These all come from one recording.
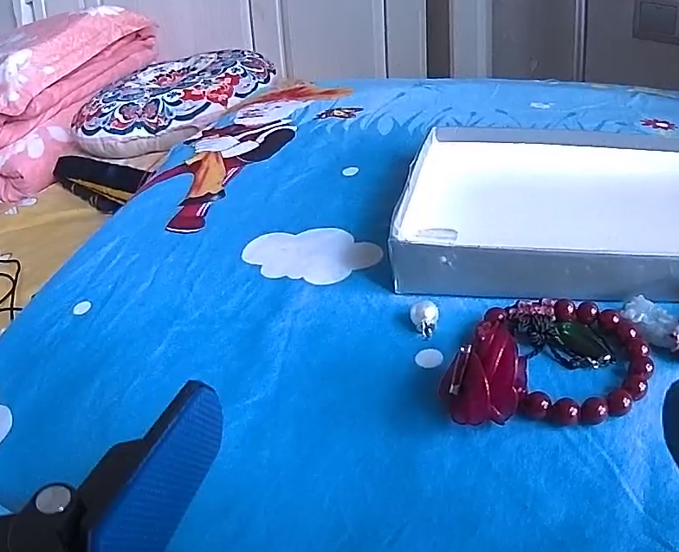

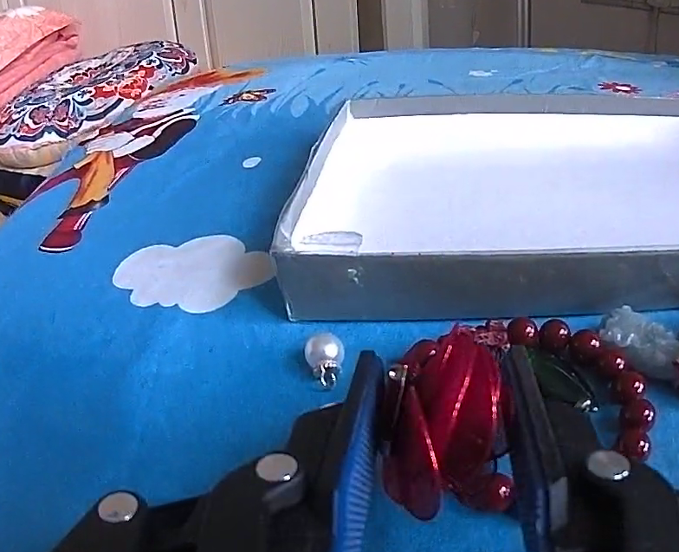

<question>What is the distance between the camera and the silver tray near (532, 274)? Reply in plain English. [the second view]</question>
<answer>About 17.9 centimetres from the camera.</answer>
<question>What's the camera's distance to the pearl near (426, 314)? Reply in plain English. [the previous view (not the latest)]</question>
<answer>It's 25.4 centimetres away.</answer>
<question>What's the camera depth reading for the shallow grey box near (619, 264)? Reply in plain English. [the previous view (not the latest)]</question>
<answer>Approximately 23.6 centimetres.</answer>
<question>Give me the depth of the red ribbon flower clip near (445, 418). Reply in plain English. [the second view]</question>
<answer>Approximately 9.6 centimetres.</answer>
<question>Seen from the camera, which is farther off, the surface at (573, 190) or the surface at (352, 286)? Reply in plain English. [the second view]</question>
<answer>Probably the surface at (573, 190).</answer>
